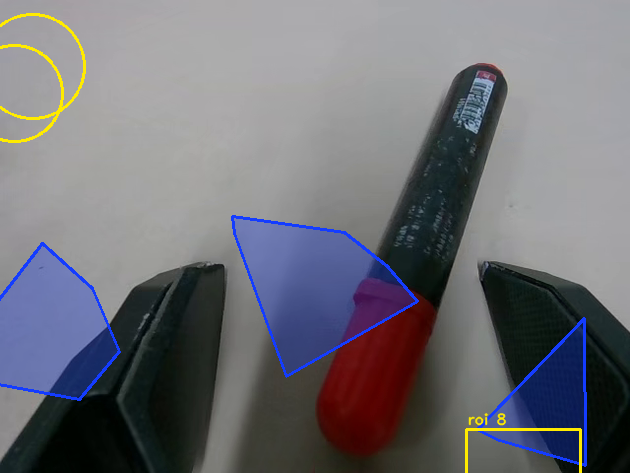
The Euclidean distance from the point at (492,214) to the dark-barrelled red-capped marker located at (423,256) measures 0.04 m.
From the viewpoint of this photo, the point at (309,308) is 0.10 m away.
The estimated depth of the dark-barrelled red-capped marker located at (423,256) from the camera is 0.09 m.
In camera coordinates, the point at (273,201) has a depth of 0.11 m.
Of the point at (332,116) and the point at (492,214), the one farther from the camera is the point at (332,116).
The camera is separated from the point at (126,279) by 0.10 m.
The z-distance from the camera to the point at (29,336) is 0.10 m.
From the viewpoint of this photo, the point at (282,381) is 0.09 m away.
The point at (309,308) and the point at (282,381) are 0.02 m apart.
